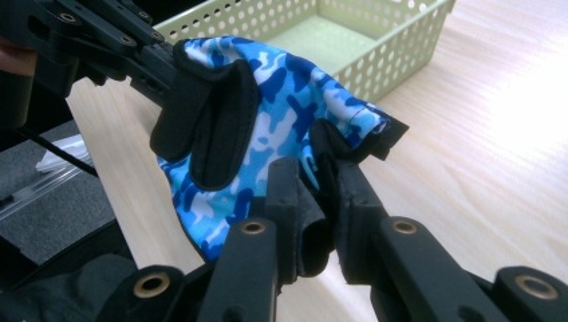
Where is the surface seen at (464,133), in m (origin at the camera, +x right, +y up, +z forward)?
(0.170, 0.026, 0.272)

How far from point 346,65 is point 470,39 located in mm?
226

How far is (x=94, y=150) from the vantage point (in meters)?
0.338

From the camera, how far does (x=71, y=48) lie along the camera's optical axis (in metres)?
0.123

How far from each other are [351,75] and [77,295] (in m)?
0.369

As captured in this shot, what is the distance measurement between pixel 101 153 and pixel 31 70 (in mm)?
199

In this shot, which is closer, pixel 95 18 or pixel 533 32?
pixel 95 18

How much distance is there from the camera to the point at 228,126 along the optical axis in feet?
0.341

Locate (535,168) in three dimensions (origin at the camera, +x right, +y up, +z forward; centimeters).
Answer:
(21.0, -0.6, 24.1)

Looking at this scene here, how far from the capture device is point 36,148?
53.26 inches

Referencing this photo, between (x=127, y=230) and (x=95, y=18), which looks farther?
(x=127, y=230)

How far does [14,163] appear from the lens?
4.322 ft

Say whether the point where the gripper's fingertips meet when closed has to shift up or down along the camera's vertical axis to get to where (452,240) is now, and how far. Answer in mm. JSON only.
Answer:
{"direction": "down", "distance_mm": 54}

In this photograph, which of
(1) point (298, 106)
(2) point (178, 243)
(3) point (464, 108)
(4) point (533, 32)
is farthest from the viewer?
(4) point (533, 32)

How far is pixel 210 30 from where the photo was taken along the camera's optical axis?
0.356m

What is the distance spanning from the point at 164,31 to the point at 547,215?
1.292 ft

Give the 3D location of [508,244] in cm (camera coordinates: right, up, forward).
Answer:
(16.3, -6.1, 21.0)

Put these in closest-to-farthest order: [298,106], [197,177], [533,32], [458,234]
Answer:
[298,106], [197,177], [458,234], [533,32]

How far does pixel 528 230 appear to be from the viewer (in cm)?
21.4

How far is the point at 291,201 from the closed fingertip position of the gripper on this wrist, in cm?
4.6

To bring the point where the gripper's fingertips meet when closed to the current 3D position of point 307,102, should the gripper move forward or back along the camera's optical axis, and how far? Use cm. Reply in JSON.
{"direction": "back", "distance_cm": 1.8}

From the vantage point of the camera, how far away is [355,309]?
0.200m

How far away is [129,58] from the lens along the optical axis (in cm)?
13.8

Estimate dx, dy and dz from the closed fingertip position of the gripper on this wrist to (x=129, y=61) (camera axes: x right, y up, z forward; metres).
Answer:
(-0.082, 0.054, 0.024)

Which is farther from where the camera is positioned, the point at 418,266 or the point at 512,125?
the point at 512,125

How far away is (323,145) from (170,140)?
0.076 m

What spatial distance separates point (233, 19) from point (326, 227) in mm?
354
